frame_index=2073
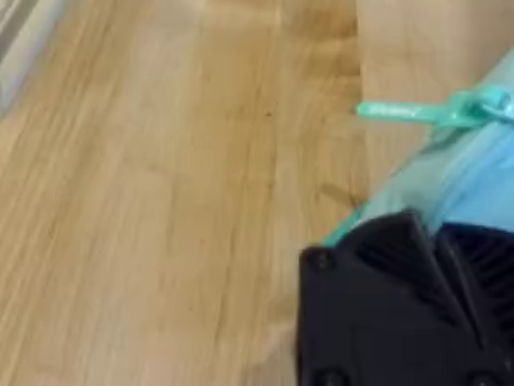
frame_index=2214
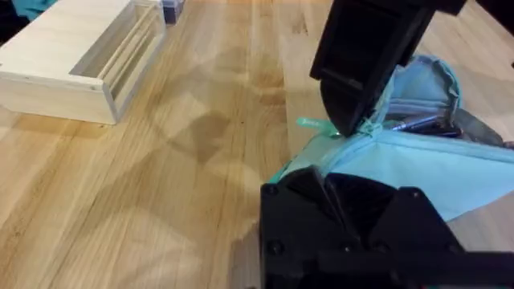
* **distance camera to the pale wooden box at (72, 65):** 27.4 centimetres
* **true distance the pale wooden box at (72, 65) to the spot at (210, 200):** 18.1 centimetres
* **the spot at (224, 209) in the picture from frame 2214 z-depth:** 25.5 centimetres
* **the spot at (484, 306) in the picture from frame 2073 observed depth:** 12.6 centimetres
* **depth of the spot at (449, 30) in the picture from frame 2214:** 53.7 centimetres
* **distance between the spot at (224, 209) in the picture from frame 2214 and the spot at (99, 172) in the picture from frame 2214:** 11.8 centimetres
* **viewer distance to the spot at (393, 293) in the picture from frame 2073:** 12.8 centimetres
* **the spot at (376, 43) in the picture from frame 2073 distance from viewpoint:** 36.4 centimetres
